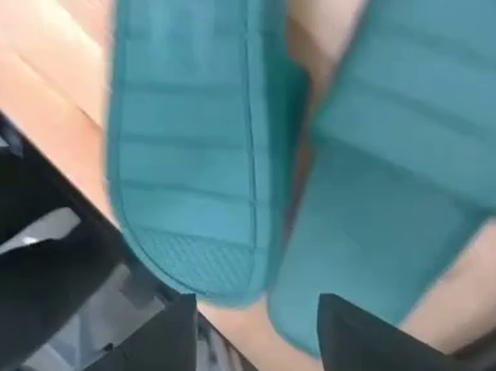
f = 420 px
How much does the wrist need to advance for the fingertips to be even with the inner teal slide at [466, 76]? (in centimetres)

Approximately 7.5 centimetres

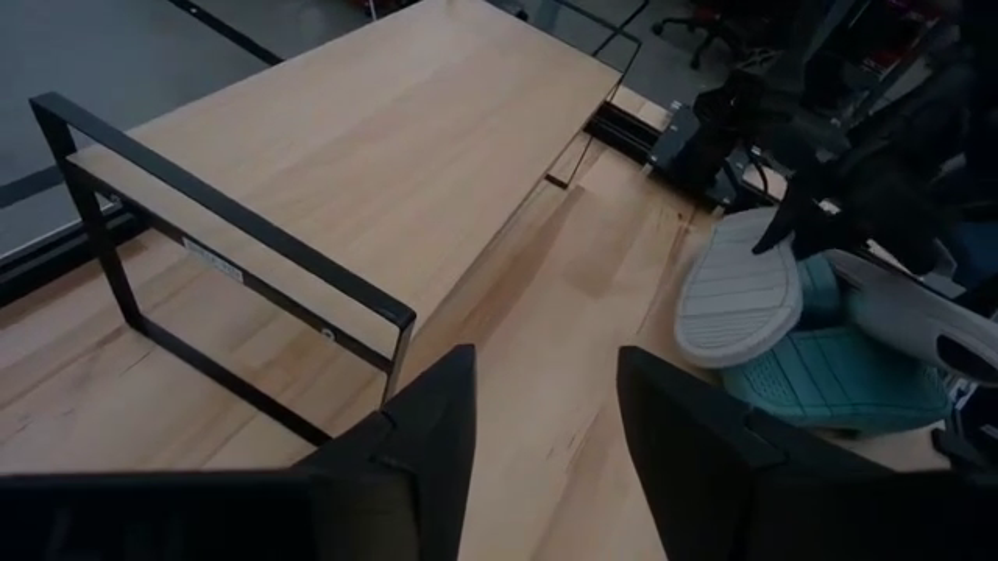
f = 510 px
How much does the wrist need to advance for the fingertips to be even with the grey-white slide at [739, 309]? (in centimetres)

Approximately 30.7 centimetres

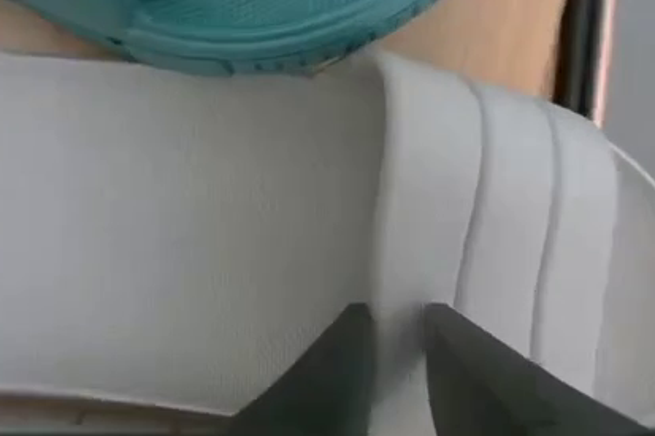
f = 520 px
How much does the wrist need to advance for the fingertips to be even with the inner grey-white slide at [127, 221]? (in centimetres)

Approximately 2.2 centimetres

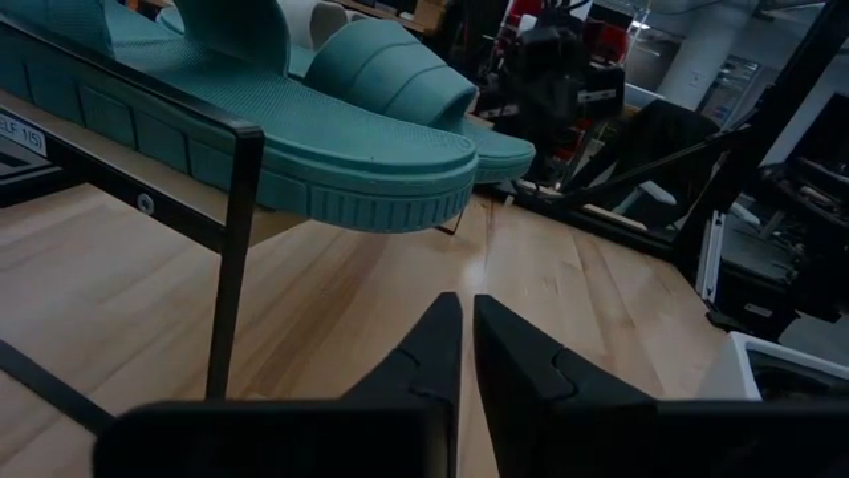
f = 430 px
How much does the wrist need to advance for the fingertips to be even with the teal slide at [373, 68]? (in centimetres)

Approximately 17.1 centimetres

